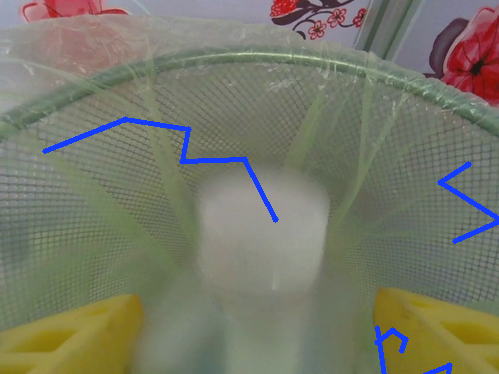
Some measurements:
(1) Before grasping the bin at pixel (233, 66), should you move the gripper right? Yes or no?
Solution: No.
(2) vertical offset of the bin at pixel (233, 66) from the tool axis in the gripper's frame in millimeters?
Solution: Up: 64 millimeters.
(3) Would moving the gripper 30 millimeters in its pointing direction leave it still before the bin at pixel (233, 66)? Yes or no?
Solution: Yes.
